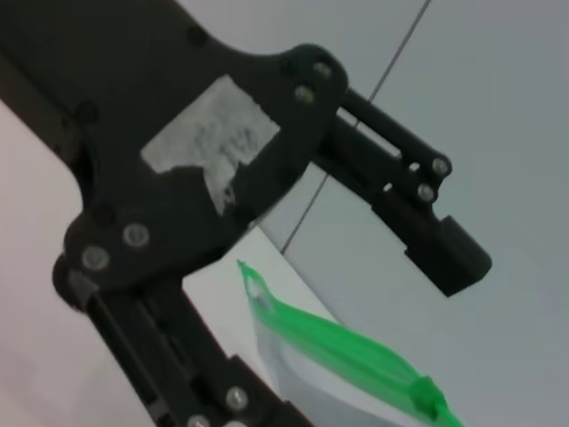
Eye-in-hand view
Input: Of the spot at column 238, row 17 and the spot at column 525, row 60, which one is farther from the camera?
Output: spot at column 238, row 17
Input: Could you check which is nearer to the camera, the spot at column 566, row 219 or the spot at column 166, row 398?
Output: spot at column 166, row 398
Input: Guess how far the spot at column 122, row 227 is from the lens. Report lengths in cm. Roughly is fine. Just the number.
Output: 17
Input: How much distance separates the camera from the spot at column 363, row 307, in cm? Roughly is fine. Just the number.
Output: 60
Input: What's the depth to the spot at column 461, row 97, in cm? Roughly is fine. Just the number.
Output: 53
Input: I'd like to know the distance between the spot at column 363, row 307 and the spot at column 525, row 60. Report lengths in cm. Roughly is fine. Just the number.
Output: 21
